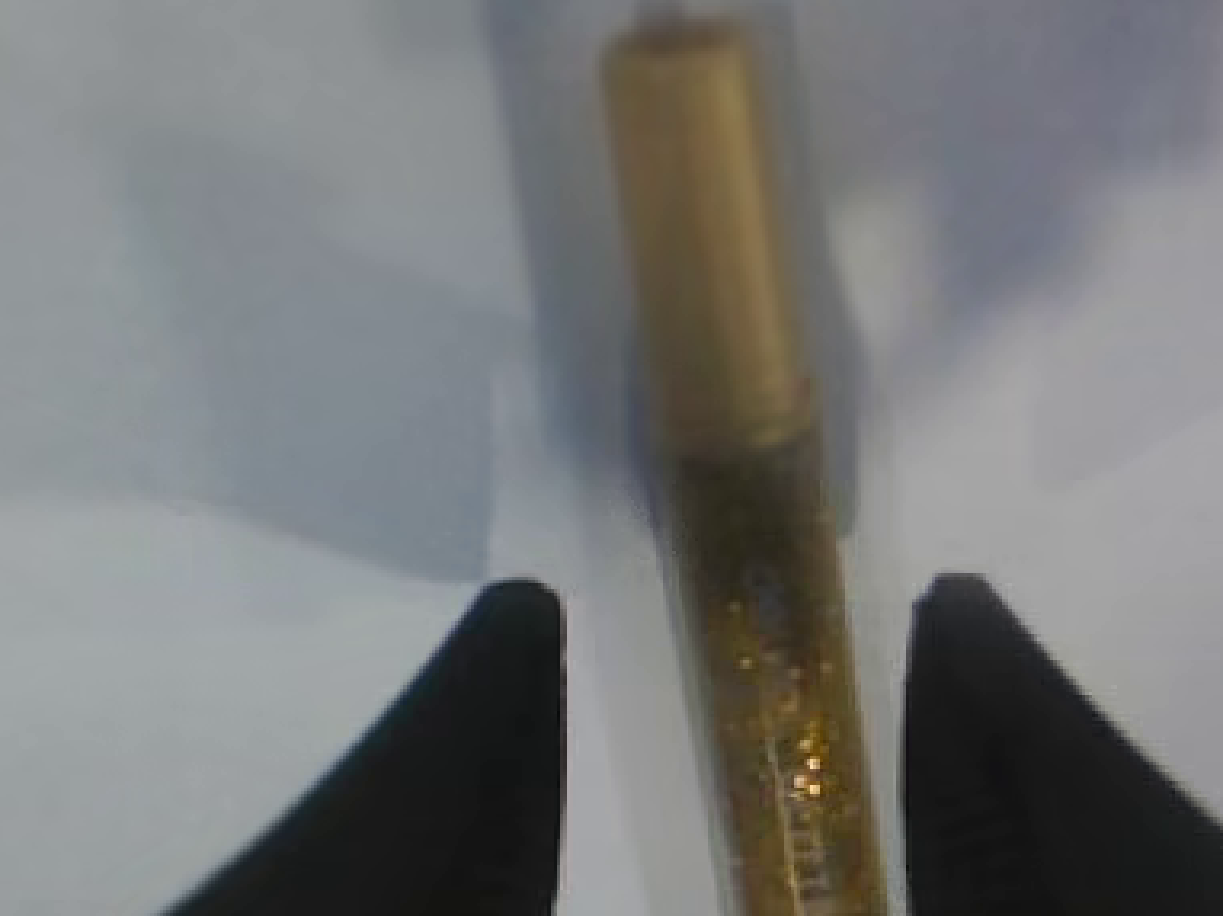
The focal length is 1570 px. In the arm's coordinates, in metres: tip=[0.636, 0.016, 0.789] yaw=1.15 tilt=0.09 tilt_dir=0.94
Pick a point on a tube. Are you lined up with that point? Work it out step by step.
Tube: at (757, 619)
Where the gripper would land: (730, 631)
Gap right in the picture ≈ 0.001 m
Gap up in the picture ≈ 0.002 m
Picture right, in the arm's axes = (cos(yaw), sin(yaw)) = (cos(1.15), sin(1.15)) = (0.408, 0.913)
Picture up, in the arm's axes = (-sin(yaw), cos(yaw)) = (-0.913, 0.408)
Move = gap right * picture right + gap up * picture up = 0.001 * (0.408, 0.913) + 0.002 * (-0.913, 0.408) = (-0.001, 0.002) m
Target = tip + move = (0.636, 0.016) + (-0.001, 0.002) = (0.635, 0.018) m
Length of the move = sqrt((-0.001)^2 + 0.002^2) = 0.002 m
Lined up (within 0.02 m)? 0.002 < 0.02, so yes
